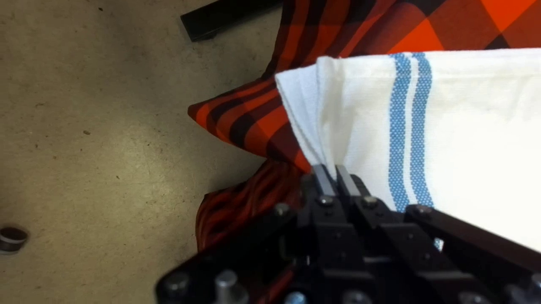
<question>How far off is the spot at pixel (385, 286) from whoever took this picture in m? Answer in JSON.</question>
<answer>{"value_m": 0.086}</answer>
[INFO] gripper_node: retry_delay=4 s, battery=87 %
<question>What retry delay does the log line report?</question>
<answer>The log line reports a retry delay of 4 s.</answer>
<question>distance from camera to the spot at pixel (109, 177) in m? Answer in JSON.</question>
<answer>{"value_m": 0.851}</answer>
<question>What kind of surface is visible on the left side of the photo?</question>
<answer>A bare beige-grey floor</answer>
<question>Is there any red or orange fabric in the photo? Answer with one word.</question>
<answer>Yes</answer>
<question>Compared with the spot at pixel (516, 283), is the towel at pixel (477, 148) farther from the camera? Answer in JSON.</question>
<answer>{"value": true}</answer>
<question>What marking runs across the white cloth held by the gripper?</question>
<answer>Two parallel blue stripes run across the white cloth.</answer>
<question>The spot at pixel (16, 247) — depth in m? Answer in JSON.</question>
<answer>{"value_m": 0.785}</answer>
